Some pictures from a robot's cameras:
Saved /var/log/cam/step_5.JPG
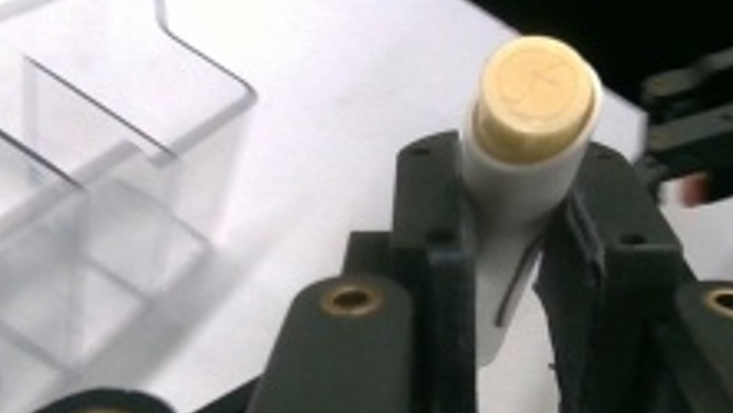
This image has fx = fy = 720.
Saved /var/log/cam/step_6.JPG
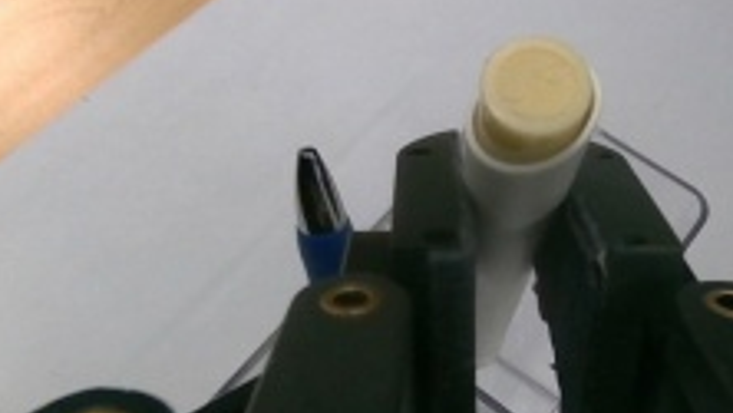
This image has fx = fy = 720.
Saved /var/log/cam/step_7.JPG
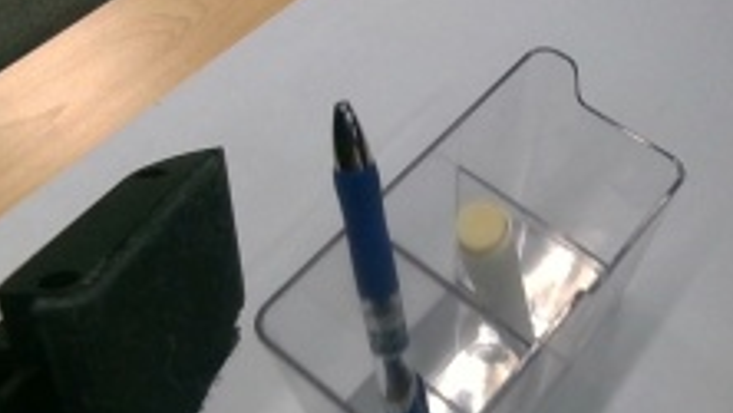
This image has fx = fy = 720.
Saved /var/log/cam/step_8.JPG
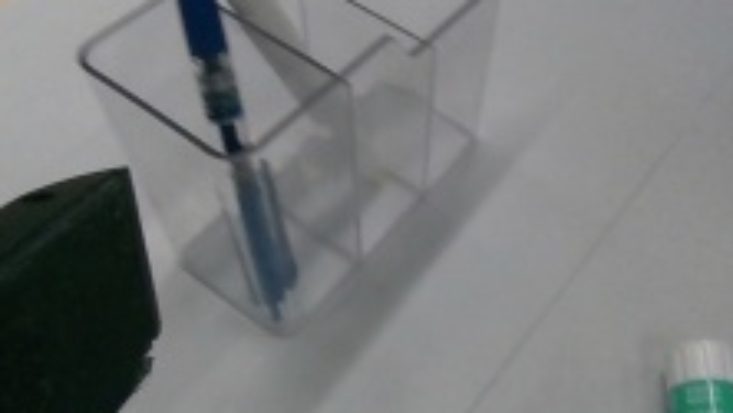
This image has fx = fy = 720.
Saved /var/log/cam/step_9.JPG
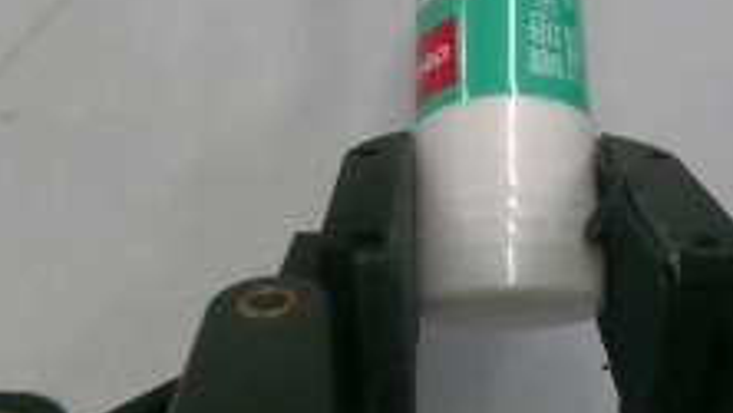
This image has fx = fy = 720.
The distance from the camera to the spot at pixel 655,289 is 7.2 cm.
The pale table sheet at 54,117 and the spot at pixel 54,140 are 0.5 cm apart.
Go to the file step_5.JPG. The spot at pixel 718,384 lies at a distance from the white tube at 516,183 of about 3.8 cm.
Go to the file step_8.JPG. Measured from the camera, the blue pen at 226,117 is 22.8 cm away.
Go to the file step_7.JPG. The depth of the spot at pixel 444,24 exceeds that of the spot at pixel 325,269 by 18.2 cm.
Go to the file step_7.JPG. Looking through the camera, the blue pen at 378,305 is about 19.6 cm away.
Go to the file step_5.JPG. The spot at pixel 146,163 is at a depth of 21.9 cm.
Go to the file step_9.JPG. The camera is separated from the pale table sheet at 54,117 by 15.2 cm.
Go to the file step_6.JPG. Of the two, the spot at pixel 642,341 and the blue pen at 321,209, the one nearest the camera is the spot at pixel 642,341.
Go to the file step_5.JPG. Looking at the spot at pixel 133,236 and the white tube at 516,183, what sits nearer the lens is the white tube at 516,183.
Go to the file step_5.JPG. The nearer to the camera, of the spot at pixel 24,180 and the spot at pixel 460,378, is the spot at pixel 460,378.
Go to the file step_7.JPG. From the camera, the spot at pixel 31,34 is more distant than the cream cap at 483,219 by 107.5 cm.
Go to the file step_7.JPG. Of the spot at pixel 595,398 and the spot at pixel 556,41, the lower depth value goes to the spot at pixel 595,398.
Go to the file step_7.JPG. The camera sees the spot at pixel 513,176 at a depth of 25.9 cm.
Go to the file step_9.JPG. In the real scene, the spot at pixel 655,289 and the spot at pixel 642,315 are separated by 0.5 cm, point to point.
